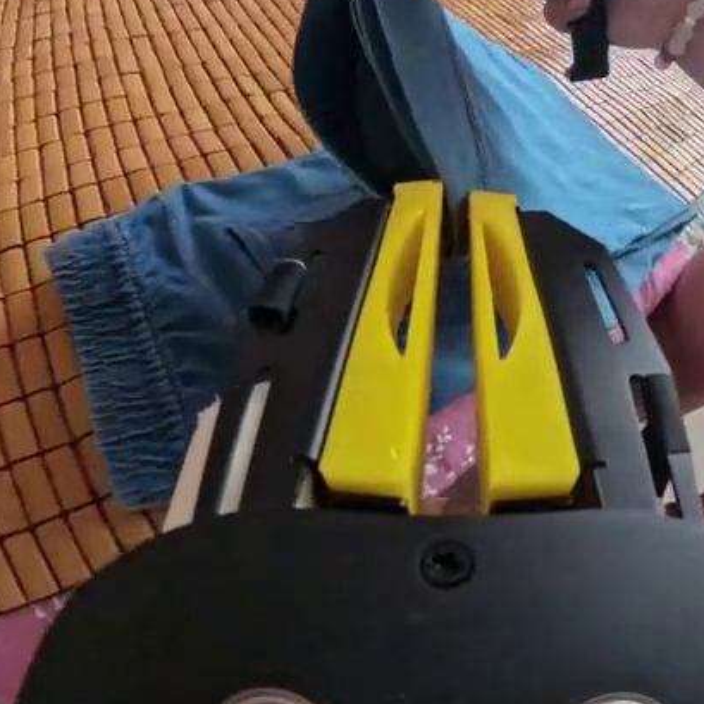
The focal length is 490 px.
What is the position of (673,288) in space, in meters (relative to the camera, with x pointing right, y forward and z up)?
(0.370, 0.484, 0.054)

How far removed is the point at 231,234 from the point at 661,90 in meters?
0.79

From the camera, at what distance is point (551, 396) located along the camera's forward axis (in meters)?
0.07

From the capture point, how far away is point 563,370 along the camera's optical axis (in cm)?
7.6

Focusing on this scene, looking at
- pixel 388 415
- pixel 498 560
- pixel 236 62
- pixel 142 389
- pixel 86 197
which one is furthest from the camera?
pixel 236 62

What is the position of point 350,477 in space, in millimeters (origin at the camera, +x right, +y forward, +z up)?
(-1, 72, -18)

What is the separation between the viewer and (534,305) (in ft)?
0.28

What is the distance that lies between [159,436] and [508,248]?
24.1 centimetres

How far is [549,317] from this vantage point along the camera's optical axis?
0.272 ft

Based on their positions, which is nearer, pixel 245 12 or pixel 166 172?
pixel 166 172

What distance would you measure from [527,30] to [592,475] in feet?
2.90

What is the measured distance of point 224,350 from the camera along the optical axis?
31.0cm

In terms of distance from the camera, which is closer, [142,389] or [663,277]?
[142,389]

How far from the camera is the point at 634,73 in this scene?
2.186ft

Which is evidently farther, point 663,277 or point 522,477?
point 663,277

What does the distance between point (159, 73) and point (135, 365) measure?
372mm

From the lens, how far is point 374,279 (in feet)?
0.31

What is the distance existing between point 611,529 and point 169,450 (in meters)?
0.26

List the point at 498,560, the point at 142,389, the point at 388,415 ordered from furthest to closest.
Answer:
the point at 142,389
the point at 388,415
the point at 498,560

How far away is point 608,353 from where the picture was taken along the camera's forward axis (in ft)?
0.25

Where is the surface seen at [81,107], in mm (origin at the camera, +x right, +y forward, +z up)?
(-297, 434, 224)

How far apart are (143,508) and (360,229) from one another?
0.866 ft

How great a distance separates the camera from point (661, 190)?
0.49 meters
